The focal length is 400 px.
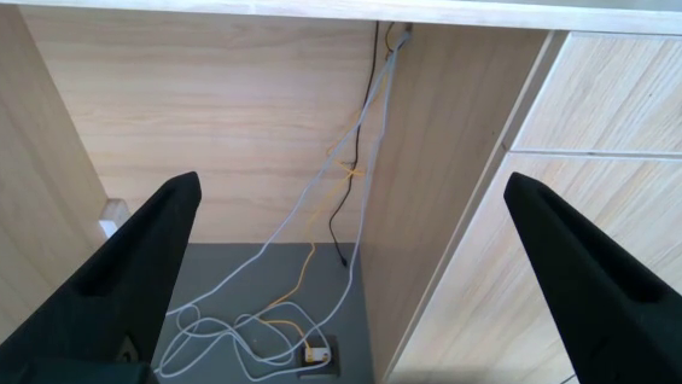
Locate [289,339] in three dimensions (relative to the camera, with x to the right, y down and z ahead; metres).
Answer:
(-0.139, 0.398, 1.082)

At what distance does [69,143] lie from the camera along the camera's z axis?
0.92 metres

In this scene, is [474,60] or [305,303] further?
[305,303]

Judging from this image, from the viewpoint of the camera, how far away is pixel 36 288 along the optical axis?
82.0 centimetres

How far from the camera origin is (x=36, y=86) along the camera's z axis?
0.80 meters

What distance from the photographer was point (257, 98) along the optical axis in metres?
0.92

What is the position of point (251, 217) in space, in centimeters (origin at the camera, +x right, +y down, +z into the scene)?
(-26.6, 7.8, 120.4)

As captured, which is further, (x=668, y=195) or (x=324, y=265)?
(x=324, y=265)

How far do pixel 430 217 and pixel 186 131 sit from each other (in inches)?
25.02

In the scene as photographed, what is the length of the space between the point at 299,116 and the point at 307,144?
0.280 ft

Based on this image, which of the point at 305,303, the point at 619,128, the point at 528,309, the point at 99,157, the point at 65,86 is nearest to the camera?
the point at 619,128

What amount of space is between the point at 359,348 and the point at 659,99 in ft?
2.94

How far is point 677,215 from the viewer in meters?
0.51

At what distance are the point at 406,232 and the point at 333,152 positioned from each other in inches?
13.81

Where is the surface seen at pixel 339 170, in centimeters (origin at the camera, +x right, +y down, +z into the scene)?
(-0.3, -5.5, 107.6)

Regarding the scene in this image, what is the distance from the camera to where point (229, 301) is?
1141mm

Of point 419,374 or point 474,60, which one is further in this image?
point 419,374

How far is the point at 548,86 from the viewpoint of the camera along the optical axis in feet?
1.21

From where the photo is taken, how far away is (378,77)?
877mm

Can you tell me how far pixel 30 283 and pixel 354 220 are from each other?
799 millimetres

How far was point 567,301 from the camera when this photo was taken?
0.10 metres

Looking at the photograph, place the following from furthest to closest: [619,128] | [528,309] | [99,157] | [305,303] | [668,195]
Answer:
[305,303]
[99,157]
[528,309]
[668,195]
[619,128]

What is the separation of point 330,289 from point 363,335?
162 mm
